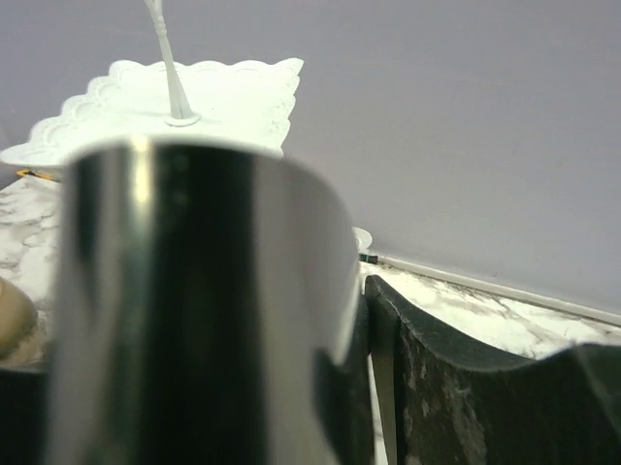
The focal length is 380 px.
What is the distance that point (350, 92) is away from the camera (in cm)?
41.0

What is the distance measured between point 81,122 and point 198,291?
0.665 feet

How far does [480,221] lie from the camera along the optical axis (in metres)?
0.451

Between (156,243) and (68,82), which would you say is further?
(68,82)

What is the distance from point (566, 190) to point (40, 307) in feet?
1.964

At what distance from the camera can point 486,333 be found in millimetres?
428

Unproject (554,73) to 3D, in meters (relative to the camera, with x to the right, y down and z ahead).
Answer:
(0.217, -0.147, 0.339)

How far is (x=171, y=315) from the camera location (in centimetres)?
8.3

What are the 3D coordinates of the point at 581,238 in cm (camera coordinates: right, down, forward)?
(30.2, 0.4, 42.3)

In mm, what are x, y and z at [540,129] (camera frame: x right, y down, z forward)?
(224, -104, 370)

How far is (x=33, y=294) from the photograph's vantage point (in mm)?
449

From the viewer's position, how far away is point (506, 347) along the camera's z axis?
0.416 meters

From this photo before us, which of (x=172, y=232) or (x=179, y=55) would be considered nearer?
(x=172, y=232)

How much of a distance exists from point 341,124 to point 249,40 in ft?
0.441

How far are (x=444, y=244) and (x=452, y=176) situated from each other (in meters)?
0.098

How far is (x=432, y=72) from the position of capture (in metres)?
0.371

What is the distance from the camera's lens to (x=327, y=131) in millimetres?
447

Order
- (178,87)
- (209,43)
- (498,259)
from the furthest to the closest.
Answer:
(498,259)
(209,43)
(178,87)

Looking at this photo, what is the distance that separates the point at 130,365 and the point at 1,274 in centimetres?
52.8

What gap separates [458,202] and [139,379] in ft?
1.409

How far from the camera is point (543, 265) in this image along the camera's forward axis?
0.458 metres

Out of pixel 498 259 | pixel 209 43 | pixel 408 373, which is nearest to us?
pixel 408 373

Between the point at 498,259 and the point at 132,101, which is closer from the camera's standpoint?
the point at 132,101
